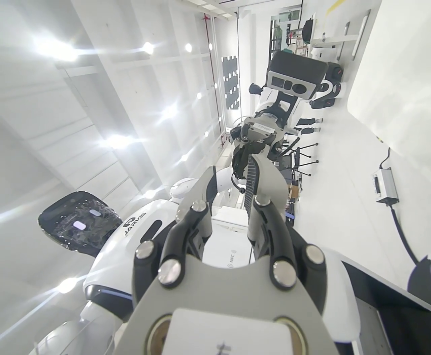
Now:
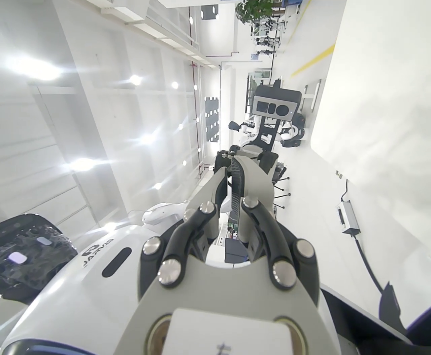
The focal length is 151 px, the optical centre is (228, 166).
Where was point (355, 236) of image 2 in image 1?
[391, 205]
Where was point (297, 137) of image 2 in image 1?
[331, 95]
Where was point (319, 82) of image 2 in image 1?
[367, 14]
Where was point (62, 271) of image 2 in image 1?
[111, 238]
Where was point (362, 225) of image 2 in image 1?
[402, 194]
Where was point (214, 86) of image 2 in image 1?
[232, 42]
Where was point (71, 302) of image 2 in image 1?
[120, 262]
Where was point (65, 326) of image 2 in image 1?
[118, 280]
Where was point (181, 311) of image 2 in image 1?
on the gripper
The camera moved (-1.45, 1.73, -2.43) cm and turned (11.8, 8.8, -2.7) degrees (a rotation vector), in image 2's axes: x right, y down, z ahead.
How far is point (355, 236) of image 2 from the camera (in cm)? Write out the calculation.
Same point in image 1: (391, 205)
Lens distortion: small
With the camera's turn undone = (391, 205) rotated by (-11.8, -8.8, 2.7) degrees = (355, 239)
Parallax in y = 239 − 236 = 3 px, too small to triangulate
Estimated depth ≈ 124.9 cm
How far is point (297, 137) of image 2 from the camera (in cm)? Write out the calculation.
Same point in image 1: (331, 95)
Lens distortion: small
With the camera's turn undone = (331, 95) rotated by (-11.8, -8.8, 2.7) degrees = (297, 138)
Parallax in y = 138 − 137 = 1 px, too small to triangulate
Estimated depth ≈ 271.3 cm
